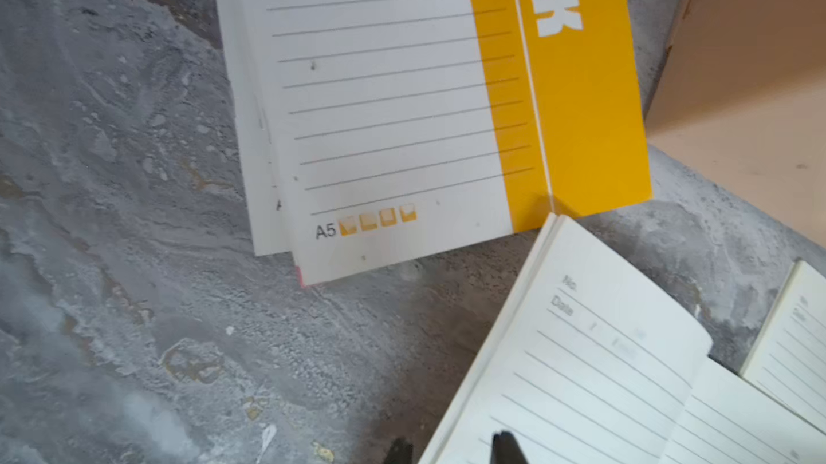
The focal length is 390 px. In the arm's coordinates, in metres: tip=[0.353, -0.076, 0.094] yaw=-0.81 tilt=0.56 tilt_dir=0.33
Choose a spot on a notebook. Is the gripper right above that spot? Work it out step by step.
Notebook: pixel (423, 8)
Where the gripper would land: (409, 359)
Offset right in the image ~ 0.003 m
Offset up in the image ~ 0.139 m
Image right, in the arm's axes = (cos(yaw), sin(yaw)) = (cos(-0.81), sin(-0.81)) = (0.689, -0.724)
Image up, in the arm's axes = (-sin(yaw), cos(yaw)) = (0.724, 0.689)
Move = offset right * image right + offset up * image up = 0.003 * (0.689, -0.724) + 0.139 * (0.724, 0.689) = (0.103, 0.094) m
Goal = tip + move = (0.353, -0.076) + (0.103, 0.094) = (0.456, 0.018) m
Distance to move = sqrt(0.103**2 + 0.094**2) = 0.139 m
Lined up (within 0.02 m)? 0.139 >= 0.02, so no
